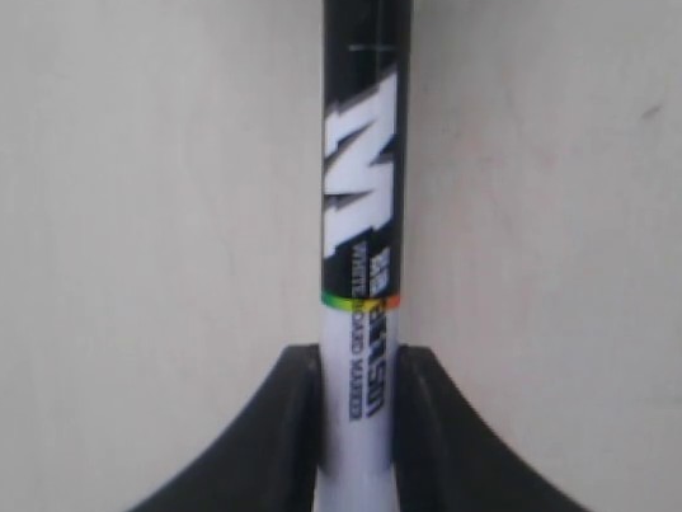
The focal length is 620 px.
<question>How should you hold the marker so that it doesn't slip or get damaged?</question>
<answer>Firmly but gently, around its barrel.</answer>
<question>Using depth, how far is the spot at pixel (x=427, y=20) from the marker at (x=362, y=243)?</question>
<answer>Close to 5.3 cm.</answer>
<question>The spot at pixel (x=592, y=496) and the marker at (x=362, y=243): which one is nearer to the camera?</question>
<answer>the marker at (x=362, y=243)</answer>
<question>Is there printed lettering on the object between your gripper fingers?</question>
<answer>Yes, there is.</answer>
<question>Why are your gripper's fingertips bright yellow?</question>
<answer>They aren't bright yellow; the gripper's fingertips look dark grey or black.</answer>
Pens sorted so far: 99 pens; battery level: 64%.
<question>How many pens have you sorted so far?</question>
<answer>I have sorted 99 pens so far.</answer>
